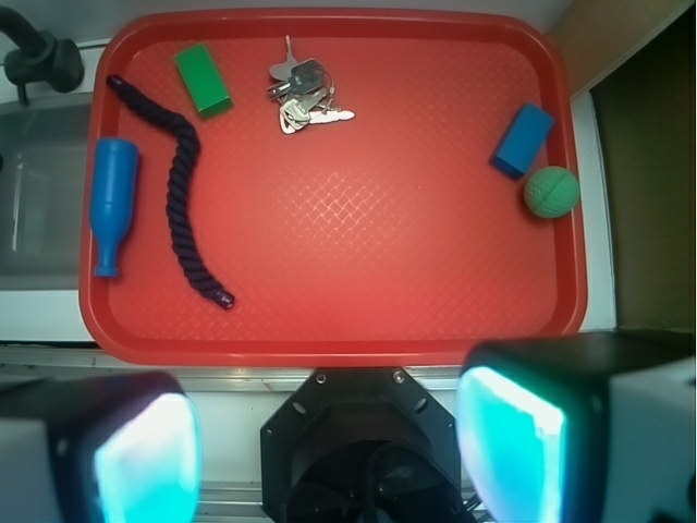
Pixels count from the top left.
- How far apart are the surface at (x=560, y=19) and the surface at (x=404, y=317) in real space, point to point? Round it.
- Around 30 centimetres
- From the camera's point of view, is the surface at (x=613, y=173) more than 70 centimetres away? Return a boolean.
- False
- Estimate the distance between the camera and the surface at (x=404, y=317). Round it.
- Around 29 centimetres
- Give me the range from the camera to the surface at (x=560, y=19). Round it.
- Around 30 centimetres
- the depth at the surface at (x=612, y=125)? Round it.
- Around 30 centimetres
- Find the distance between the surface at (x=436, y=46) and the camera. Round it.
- Around 31 centimetres
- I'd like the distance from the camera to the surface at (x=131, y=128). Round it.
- Around 30 centimetres
